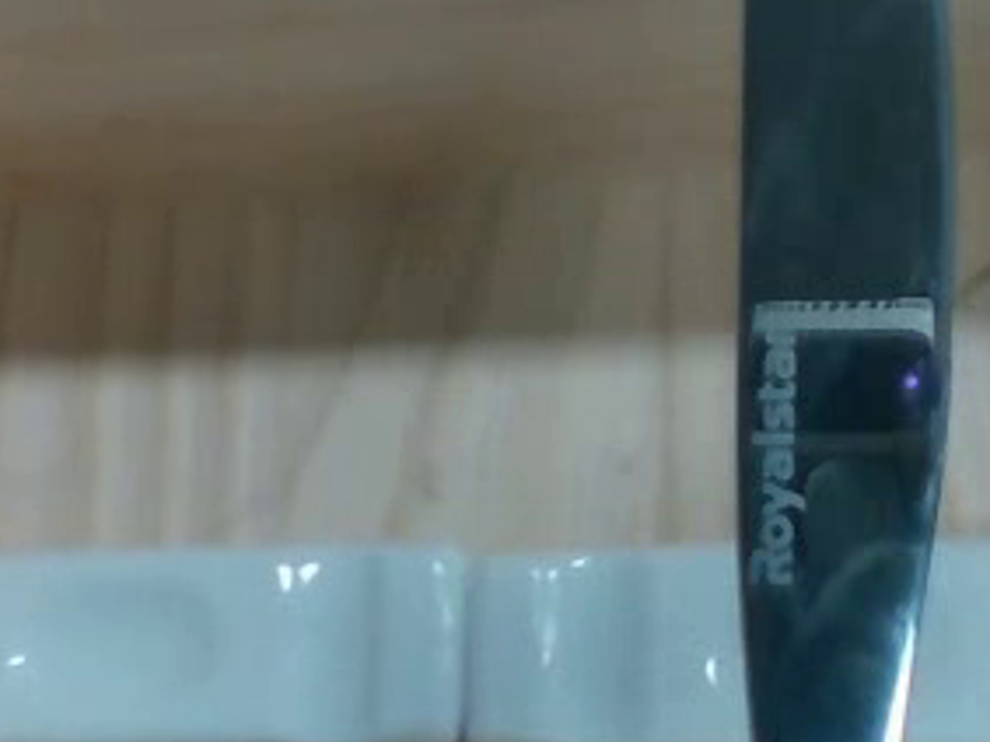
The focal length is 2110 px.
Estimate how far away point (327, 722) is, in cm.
33.2
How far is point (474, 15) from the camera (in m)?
0.30
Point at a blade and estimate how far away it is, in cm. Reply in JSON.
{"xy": [848, 85], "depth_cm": 17.1}
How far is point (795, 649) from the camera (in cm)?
17.6
